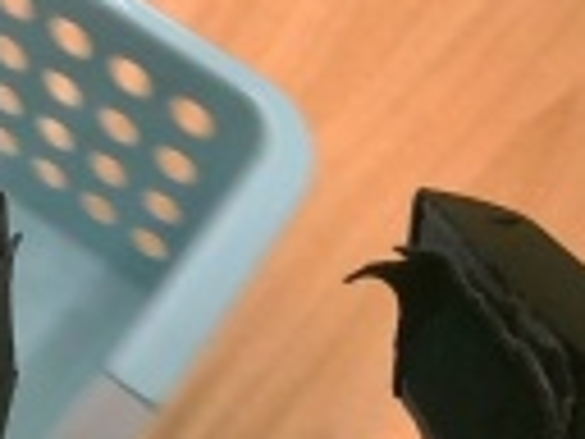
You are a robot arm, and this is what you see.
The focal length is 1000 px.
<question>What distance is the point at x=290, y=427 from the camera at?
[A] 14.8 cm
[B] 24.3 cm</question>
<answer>[B]</answer>
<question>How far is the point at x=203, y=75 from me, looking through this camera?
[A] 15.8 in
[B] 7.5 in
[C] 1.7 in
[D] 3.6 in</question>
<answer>[B]</answer>
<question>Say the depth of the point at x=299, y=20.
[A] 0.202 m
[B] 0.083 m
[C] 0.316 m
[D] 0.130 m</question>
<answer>[C]</answer>
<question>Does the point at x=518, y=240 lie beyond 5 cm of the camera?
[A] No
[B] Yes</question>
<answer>[B]</answer>
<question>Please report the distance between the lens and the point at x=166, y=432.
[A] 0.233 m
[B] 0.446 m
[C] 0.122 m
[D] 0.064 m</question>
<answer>[A]</answer>
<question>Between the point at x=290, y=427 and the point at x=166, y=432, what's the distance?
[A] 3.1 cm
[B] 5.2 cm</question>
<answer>[A]</answer>
